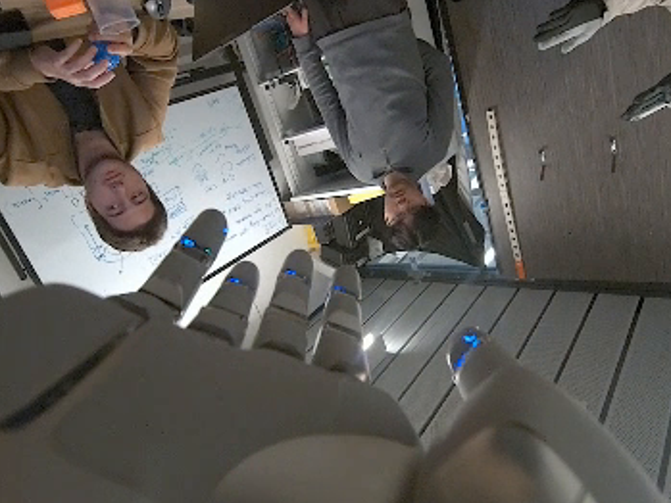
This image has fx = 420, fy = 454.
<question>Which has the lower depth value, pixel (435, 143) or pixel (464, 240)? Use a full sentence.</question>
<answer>Pixel (435, 143) and pixel (464, 240) differ in depth, and the closer of them is pixel (435, 143).</answer>
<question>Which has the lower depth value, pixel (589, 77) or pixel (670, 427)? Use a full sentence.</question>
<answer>Pixel (589, 77) and pixel (670, 427) differ in depth, and the closer of them is pixel (670, 427).</answer>
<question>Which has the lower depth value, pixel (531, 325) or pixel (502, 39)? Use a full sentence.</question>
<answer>Pixel (531, 325) and pixel (502, 39) differ in depth, and the closer of them is pixel (502, 39).</answer>
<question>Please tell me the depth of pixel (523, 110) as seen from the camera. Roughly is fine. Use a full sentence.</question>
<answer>The camera is separated from pixel (523, 110) by 1.7 meters.</answer>
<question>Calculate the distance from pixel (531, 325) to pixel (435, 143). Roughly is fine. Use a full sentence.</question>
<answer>In the real scene, pixel (531, 325) and pixel (435, 143) are separated by 0.9 meters, point to point.</answer>
